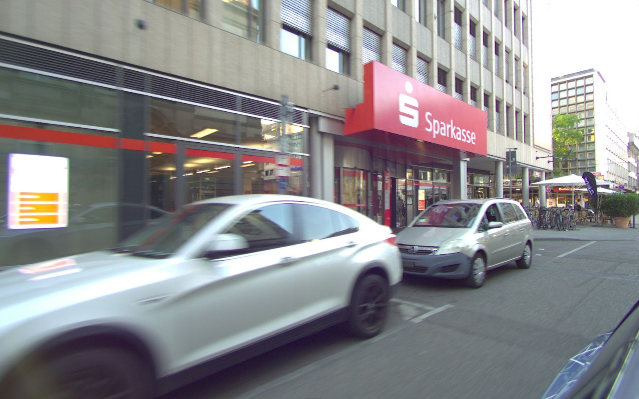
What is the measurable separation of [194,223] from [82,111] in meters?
5.43

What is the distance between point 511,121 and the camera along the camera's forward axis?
21401mm

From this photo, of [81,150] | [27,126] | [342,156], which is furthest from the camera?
[342,156]

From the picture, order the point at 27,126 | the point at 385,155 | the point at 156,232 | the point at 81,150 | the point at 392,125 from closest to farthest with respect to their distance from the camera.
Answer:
1. the point at 156,232
2. the point at 27,126
3. the point at 81,150
4. the point at 392,125
5. the point at 385,155

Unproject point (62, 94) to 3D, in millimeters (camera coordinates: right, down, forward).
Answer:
(-4847, -1862, 6344)

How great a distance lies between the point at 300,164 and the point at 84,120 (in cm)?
504

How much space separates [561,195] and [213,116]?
51.7m

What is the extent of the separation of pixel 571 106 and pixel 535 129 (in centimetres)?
2825

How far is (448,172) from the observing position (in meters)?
22.7

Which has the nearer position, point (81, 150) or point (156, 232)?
point (156, 232)

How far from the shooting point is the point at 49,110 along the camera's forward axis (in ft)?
20.3

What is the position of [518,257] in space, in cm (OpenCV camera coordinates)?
(439, 129, 715)

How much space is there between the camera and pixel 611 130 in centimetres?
4670

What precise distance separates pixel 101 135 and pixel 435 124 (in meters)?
10.3

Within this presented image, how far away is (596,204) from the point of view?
2396 cm

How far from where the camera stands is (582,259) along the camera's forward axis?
8.43m

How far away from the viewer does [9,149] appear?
5816 millimetres

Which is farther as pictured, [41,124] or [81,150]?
[81,150]

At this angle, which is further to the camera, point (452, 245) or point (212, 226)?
point (452, 245)

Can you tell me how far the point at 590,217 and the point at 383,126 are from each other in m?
23.4

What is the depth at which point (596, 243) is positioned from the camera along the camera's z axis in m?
11.5

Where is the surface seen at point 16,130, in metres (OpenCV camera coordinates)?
(-4.89, -1.03, 5.40)

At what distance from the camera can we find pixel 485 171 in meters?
25.9
